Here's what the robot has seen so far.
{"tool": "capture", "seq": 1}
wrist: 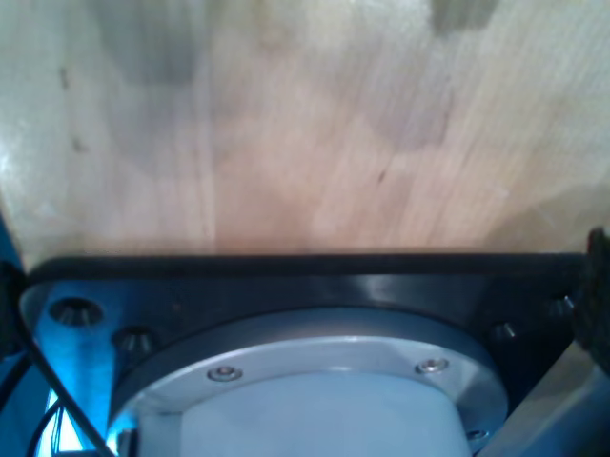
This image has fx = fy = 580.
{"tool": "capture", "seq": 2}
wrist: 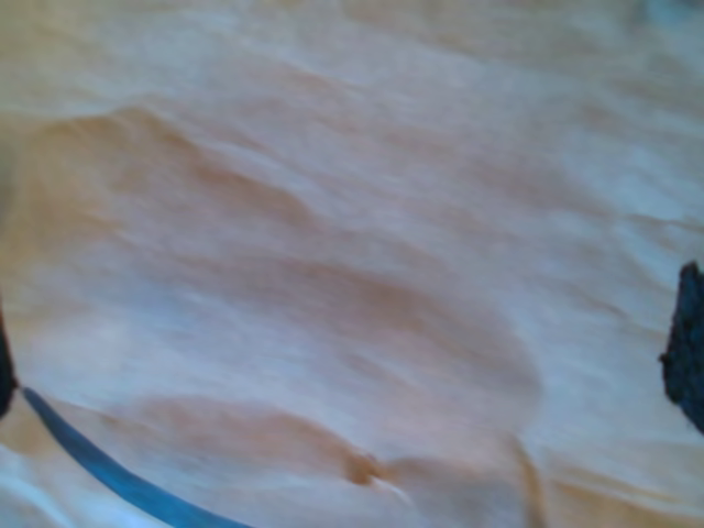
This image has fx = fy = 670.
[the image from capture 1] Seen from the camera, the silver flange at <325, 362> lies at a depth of 6 in.
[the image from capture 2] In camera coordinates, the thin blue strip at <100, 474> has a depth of 13 in.
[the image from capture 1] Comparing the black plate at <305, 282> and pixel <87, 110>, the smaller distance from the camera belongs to pixel <87, 110>.
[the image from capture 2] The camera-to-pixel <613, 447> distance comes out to 10 in.
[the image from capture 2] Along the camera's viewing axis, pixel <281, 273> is 9 in out.
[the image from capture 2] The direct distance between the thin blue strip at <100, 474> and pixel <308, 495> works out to 4 in.
